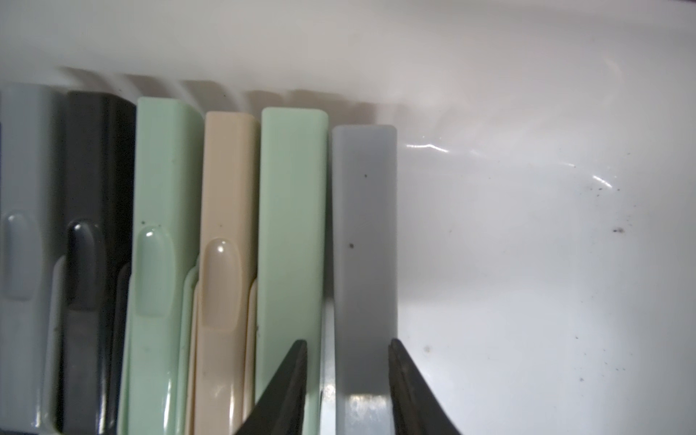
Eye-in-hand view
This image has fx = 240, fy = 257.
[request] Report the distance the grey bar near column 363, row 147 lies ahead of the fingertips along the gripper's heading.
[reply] 0.035 meters.
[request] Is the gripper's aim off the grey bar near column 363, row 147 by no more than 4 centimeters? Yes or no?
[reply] no
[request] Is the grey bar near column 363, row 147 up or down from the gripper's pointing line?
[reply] Up.
